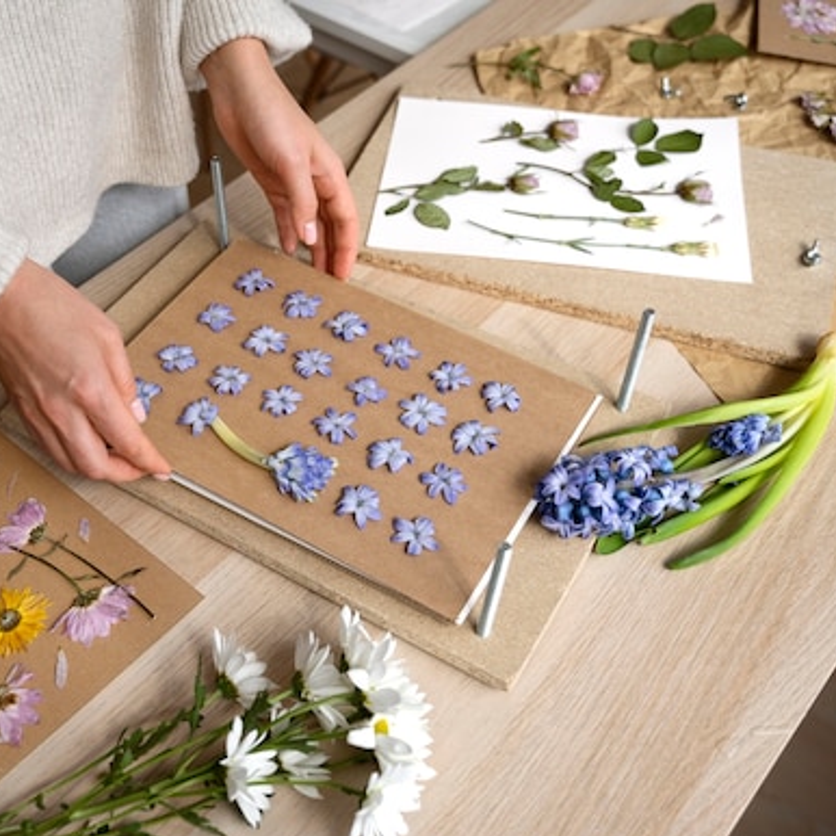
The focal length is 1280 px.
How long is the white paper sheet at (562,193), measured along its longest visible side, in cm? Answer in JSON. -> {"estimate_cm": 26.6}
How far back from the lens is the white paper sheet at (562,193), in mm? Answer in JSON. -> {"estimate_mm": 945}
